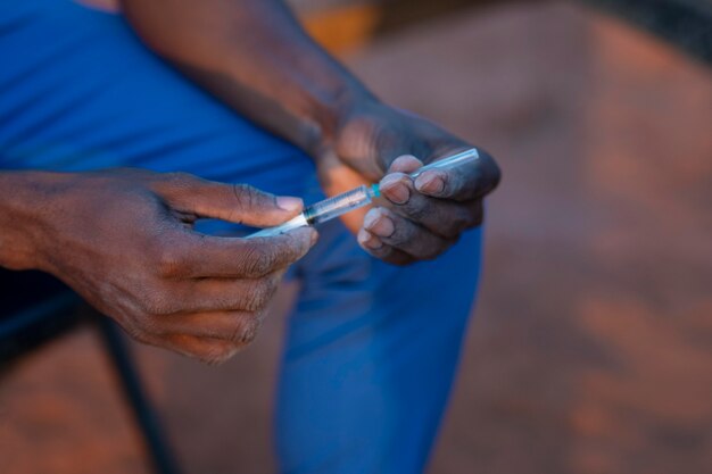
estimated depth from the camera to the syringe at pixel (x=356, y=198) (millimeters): 646
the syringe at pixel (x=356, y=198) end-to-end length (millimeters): 118
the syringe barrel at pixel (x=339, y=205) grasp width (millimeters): 9
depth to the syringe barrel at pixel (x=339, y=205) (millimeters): 647
